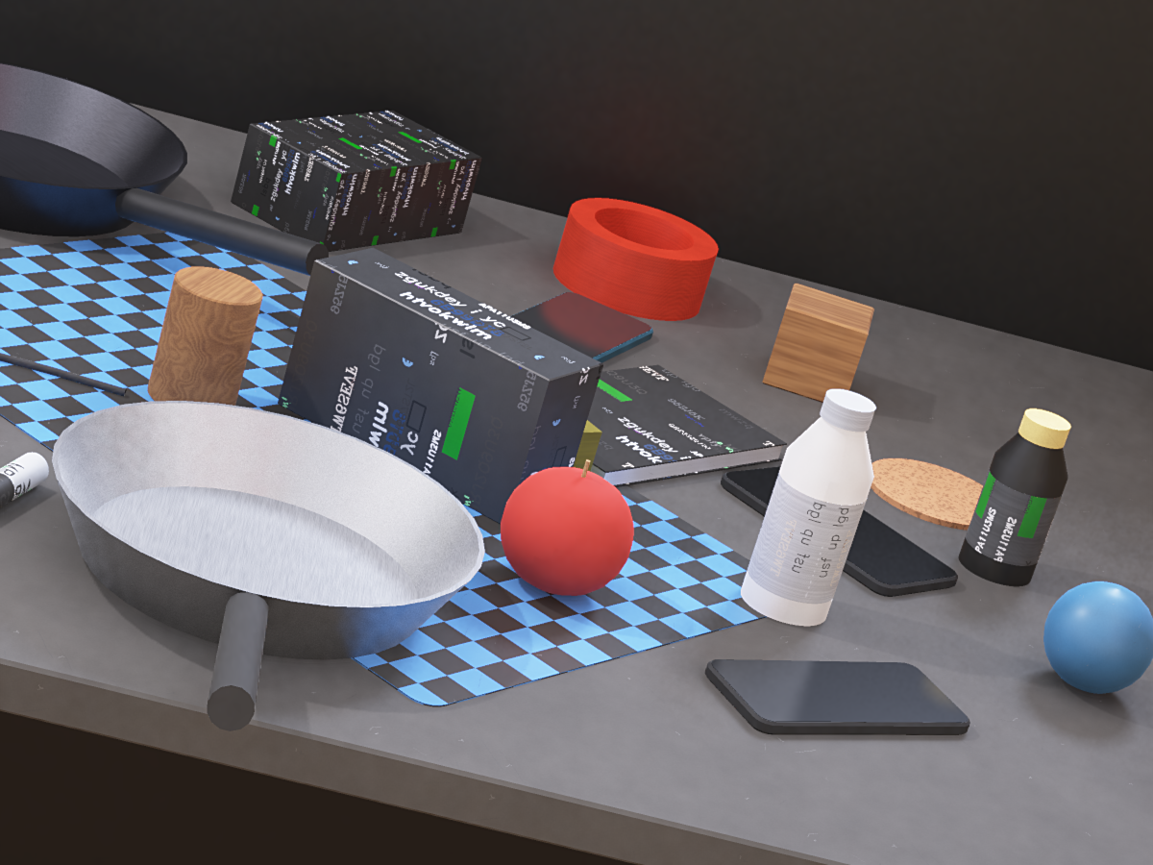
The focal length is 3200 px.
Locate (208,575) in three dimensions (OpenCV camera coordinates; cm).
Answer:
(-19.8, 7.7, 172.3)

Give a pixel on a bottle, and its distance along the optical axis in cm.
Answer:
[1018,502], 201.1 cm

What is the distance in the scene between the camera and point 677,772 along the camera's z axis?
1.67m

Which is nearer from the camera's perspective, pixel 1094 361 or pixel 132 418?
pixel 132 418

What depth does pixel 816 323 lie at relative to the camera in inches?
87.76

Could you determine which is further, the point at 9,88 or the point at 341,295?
the point at 9,88

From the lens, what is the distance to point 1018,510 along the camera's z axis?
201.3 centimetres

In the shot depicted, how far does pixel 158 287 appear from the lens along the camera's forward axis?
2100mm

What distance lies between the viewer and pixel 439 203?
2332 millimetres

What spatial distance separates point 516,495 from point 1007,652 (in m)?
0.33

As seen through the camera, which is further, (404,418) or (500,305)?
(500,305)

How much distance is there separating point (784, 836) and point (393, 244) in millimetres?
786

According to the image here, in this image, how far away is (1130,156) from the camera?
8.056ft

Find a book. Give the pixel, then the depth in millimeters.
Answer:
[669,430], 2081 millimeters

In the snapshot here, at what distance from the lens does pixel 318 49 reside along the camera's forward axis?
2422mm

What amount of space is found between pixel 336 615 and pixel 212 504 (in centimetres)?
19.0

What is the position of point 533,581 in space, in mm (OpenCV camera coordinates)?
(-24, 85, 1813)

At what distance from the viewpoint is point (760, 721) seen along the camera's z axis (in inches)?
68.54

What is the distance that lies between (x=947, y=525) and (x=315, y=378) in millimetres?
438
